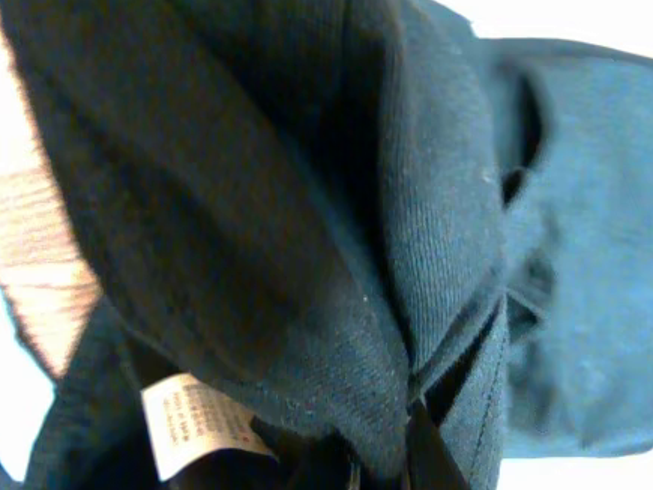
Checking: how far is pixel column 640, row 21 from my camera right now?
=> 21.7 centimetres or so.
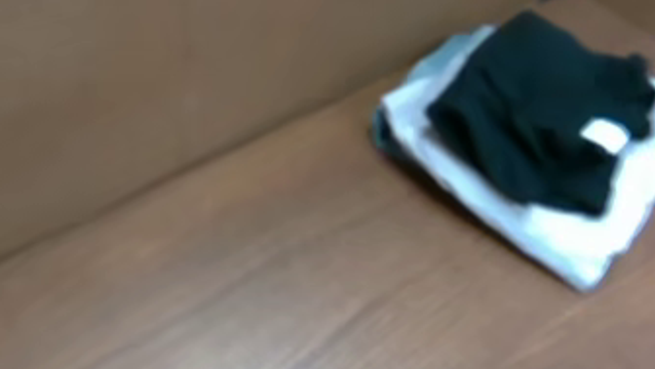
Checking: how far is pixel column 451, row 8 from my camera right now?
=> 89.4 centimetres or so.
